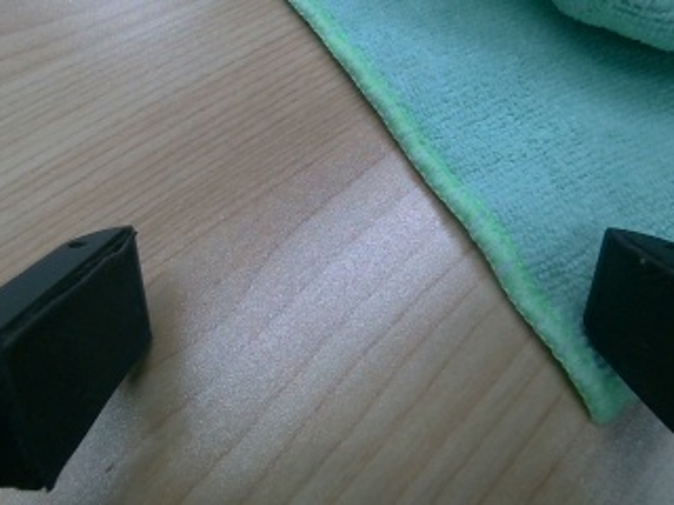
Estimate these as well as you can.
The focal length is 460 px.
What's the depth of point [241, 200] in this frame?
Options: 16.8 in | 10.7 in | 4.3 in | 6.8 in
4.3 in
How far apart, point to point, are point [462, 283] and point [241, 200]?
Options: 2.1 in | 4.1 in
2.1 in
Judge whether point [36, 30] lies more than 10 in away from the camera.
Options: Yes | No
No
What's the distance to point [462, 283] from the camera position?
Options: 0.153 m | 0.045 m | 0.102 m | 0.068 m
0.102 m
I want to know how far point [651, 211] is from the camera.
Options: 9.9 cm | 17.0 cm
9.9 cm
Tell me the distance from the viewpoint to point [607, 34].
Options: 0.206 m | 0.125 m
0.125 m
